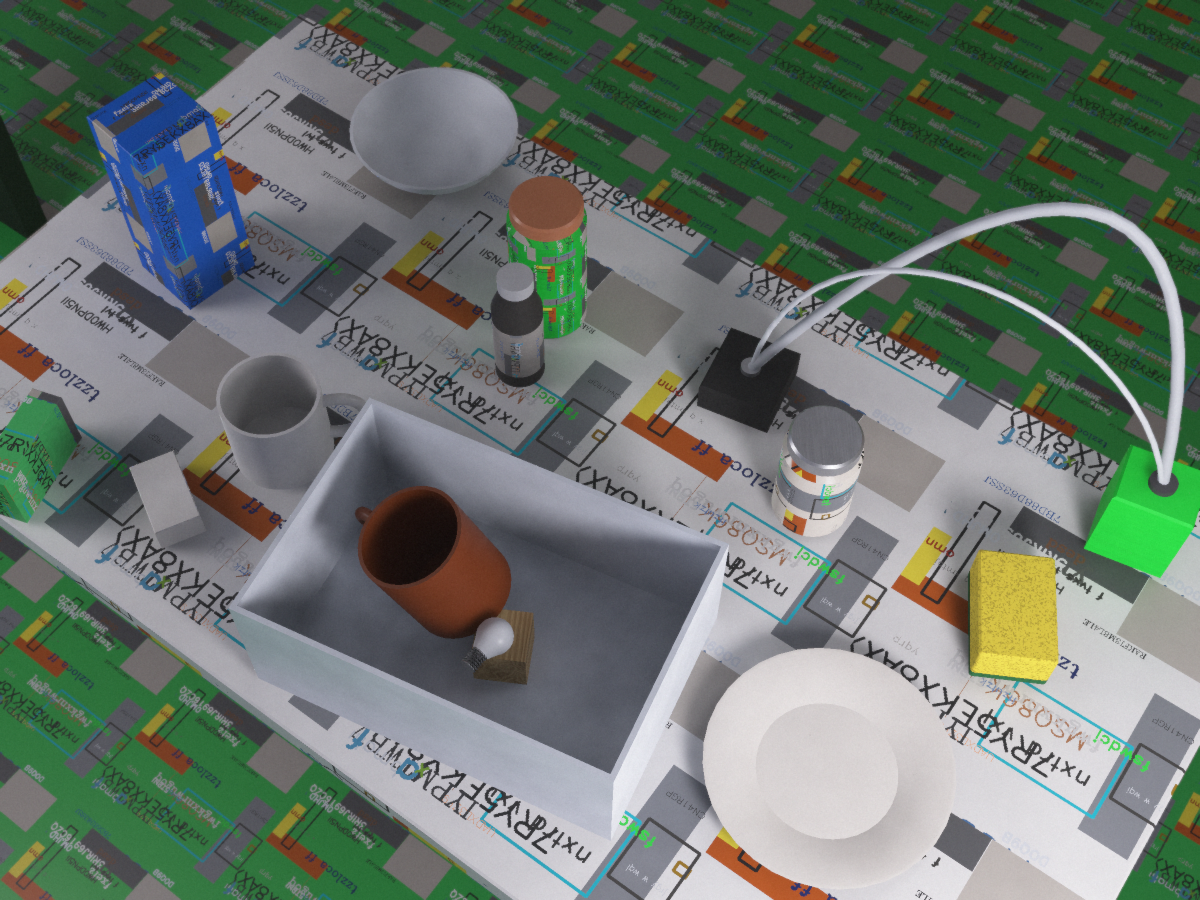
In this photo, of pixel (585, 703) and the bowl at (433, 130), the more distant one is the bowl at (433, 130).
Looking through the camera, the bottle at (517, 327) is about 126.5 cm away.
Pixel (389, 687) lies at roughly 106.9 cm from the camera.
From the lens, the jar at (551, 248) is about 125.6 cm away.
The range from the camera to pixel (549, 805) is 112.0 cm.
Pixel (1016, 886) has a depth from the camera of 110.7 cm.
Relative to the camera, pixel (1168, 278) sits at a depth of 108.8 cm.
